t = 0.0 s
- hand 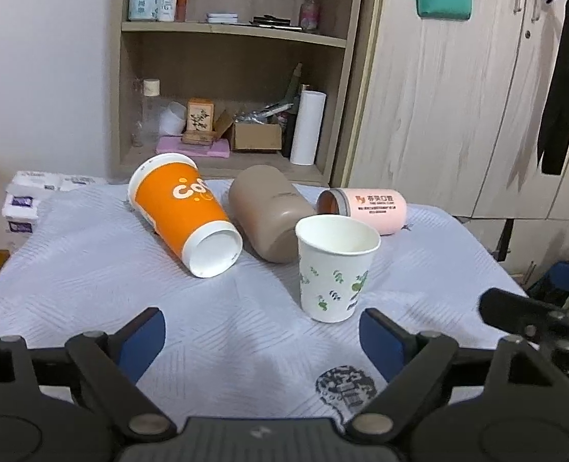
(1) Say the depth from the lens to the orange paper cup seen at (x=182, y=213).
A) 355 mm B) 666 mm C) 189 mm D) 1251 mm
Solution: A
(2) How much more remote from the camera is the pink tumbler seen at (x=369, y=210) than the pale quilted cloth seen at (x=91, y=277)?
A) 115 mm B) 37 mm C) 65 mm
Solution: A
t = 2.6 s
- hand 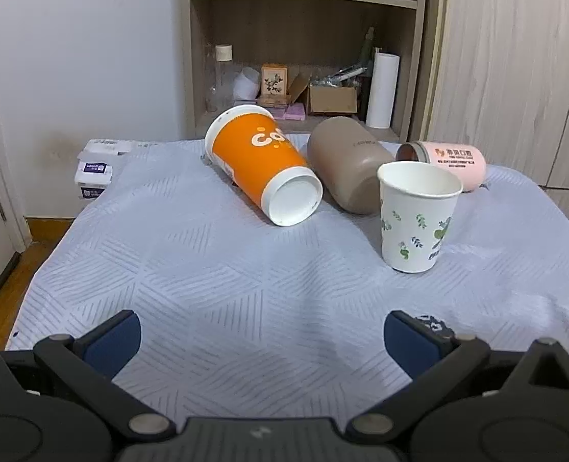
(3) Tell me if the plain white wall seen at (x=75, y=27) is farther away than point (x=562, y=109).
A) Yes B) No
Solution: A
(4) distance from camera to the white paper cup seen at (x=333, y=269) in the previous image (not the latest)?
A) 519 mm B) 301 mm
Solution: B
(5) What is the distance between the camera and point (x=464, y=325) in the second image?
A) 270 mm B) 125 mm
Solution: A
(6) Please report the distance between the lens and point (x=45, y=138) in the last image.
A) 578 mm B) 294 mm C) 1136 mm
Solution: C
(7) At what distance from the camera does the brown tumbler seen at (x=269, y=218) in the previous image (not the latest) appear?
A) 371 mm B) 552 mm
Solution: A
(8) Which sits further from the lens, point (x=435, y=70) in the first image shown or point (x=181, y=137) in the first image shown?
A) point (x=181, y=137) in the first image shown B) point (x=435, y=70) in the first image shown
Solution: A
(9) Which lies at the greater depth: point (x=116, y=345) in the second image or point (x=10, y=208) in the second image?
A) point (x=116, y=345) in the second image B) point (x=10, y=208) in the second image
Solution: B
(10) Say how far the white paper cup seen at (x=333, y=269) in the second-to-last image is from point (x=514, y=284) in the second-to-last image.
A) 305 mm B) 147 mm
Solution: A
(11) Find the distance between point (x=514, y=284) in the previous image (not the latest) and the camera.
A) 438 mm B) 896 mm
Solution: A
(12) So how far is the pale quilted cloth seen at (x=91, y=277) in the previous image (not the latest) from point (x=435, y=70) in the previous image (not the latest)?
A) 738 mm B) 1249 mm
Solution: A
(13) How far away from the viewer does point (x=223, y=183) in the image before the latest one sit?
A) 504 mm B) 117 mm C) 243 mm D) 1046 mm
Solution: A
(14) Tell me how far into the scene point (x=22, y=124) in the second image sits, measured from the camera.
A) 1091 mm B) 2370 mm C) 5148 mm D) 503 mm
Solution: A
